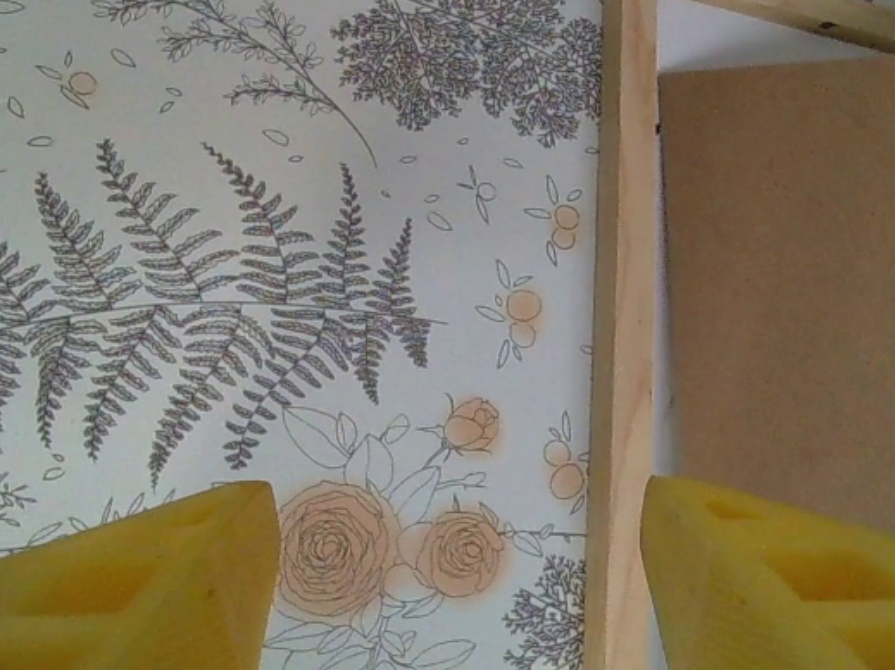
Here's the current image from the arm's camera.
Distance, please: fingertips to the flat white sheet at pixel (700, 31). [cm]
24.7
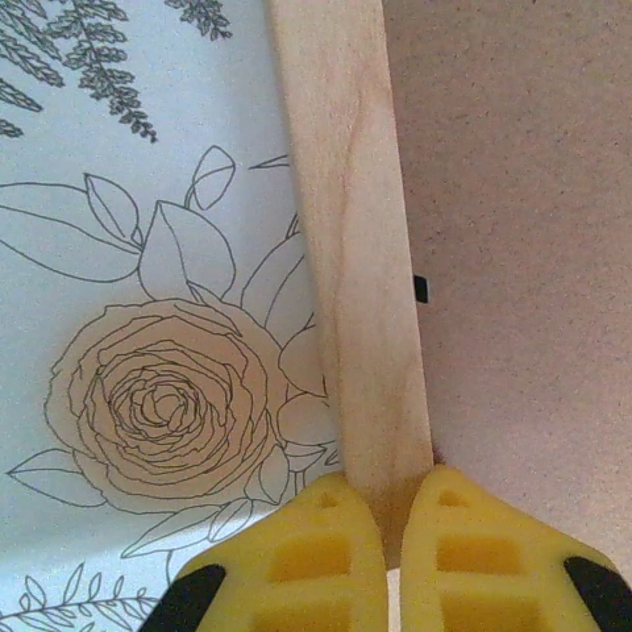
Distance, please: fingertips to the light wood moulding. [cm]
4.5
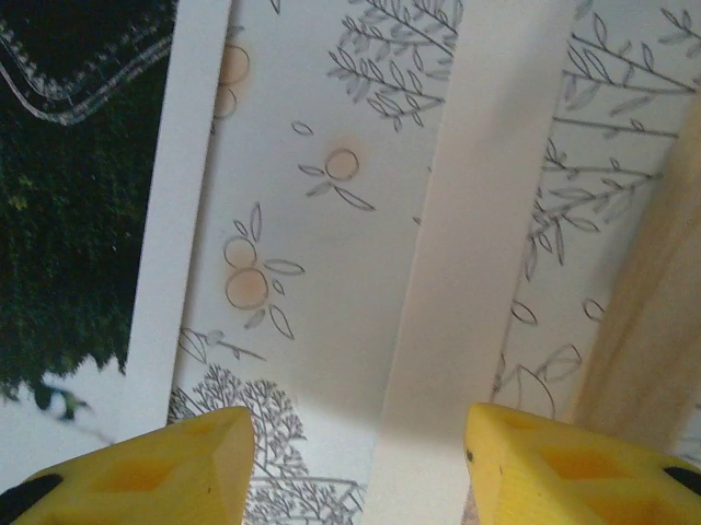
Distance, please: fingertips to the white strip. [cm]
4.4
